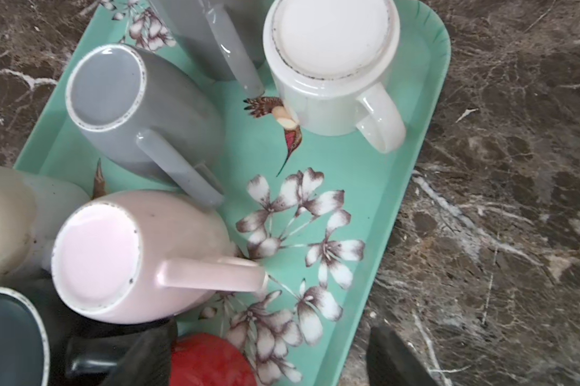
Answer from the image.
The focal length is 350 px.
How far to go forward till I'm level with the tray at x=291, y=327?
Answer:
10.9 cm
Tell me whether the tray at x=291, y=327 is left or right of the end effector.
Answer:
right
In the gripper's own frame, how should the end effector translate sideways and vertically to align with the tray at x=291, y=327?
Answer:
right 1.6 cm and down 13.2 cm
